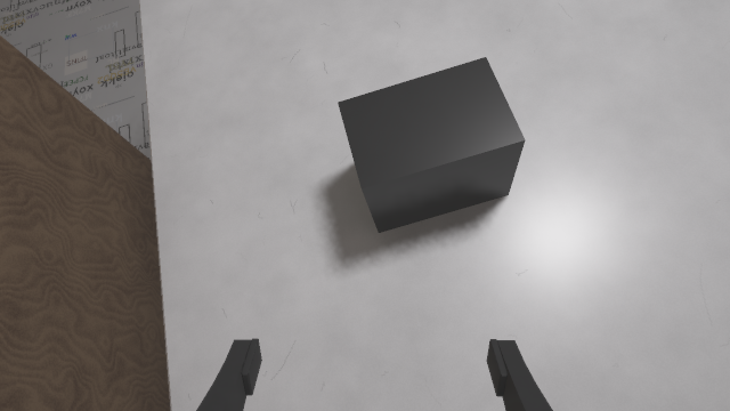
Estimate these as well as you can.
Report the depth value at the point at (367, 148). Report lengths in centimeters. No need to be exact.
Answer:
~24 cm
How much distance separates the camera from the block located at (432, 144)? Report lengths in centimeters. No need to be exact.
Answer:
~24 cm
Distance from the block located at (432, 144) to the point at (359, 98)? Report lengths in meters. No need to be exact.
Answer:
~0.05 m
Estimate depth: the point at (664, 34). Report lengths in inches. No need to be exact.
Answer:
~13 in
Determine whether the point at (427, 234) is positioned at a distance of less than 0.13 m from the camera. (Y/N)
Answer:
N
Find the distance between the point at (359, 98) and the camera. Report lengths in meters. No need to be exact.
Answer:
~0.26 m
